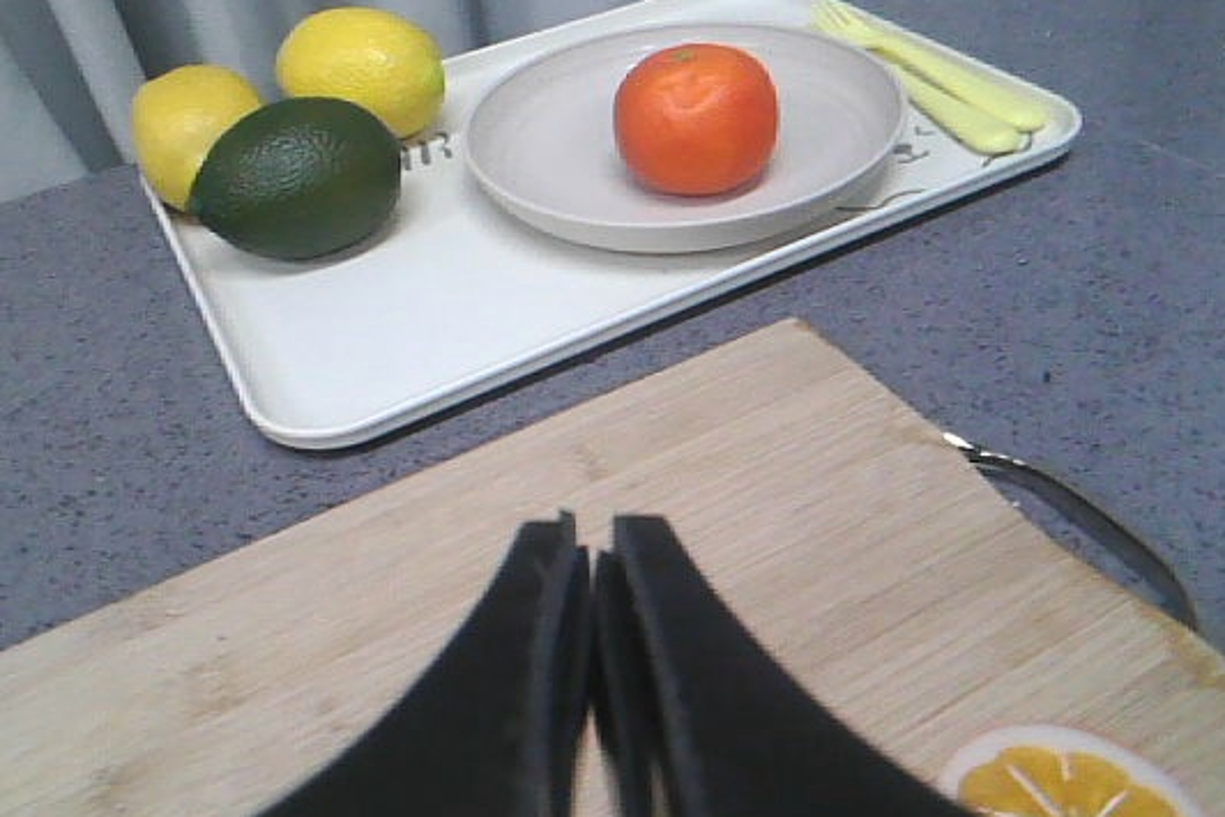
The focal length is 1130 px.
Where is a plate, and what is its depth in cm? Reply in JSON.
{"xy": [539, 136], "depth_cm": 55.7}
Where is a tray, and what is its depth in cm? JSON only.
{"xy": [341, 350], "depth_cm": 43.2}
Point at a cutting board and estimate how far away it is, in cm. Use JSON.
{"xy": [28, 781], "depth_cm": 27.9}
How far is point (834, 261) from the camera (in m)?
0.451
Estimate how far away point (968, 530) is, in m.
0.313
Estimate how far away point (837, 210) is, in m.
0.471
